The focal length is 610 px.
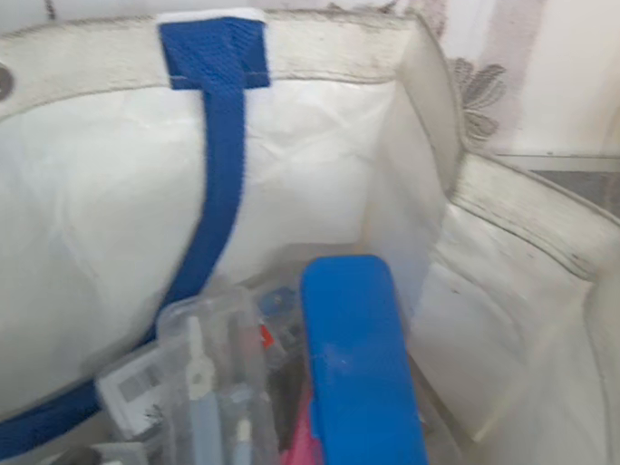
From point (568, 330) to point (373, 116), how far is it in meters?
0.114

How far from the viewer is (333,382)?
29.7 cm

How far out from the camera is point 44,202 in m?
0.262

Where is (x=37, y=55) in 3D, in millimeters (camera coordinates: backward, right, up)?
(-222, -92, 59)

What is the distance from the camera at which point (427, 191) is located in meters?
0.239

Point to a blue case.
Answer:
[374, 460]

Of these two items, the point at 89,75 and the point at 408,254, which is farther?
the point at 408,254

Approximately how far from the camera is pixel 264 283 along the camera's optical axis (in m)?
0.358

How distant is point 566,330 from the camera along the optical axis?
0.713 ft

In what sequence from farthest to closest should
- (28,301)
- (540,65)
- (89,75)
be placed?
(540,65)
(28,301)
(89,75)

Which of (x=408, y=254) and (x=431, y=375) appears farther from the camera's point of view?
(x=431, y=375)

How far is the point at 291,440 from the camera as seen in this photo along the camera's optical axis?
12.91 inches

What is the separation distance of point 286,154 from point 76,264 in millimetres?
101

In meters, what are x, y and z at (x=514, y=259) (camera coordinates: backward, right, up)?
(-0.224, 0.078, -0.009)

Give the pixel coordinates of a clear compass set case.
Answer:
(222, 441)

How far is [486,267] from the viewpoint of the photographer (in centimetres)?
23.8

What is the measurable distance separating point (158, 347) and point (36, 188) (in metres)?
0.098

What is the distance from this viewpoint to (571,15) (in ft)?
1.437

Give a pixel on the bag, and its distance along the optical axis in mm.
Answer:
(91, 197), 273 mm

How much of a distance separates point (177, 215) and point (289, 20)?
0.107m
